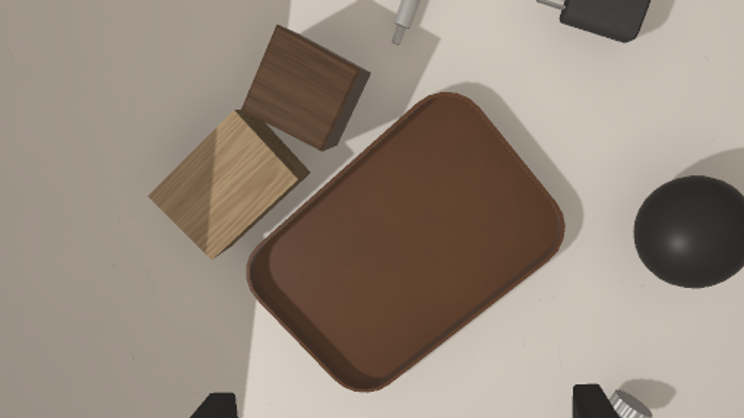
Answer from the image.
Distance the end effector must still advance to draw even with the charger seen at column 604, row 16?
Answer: Along where the gripper points, the separation between its tips and the charger seen at column 604, row 16 is 0.223m.
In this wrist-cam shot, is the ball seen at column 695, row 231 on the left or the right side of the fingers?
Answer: In this image, the ball seen at column 695, row 231 sits on the gripper's right.
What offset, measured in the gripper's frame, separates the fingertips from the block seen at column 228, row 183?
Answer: From the current fingertip position, the block seen at column 228, row 183 is reached by moving 0.116m left, 0.034m up and 0.222m forward.
